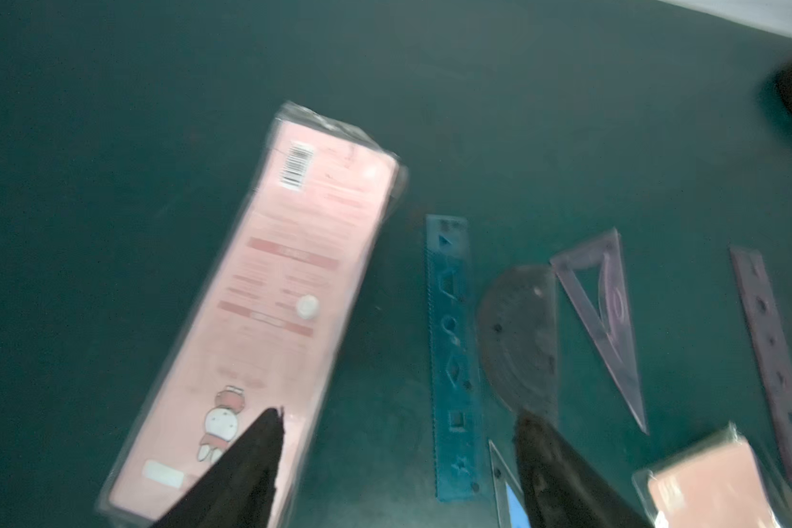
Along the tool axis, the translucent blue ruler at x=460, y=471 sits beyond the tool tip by 4.5 centimeters.
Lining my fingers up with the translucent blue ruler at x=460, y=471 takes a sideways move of 3.3 centimeters right.
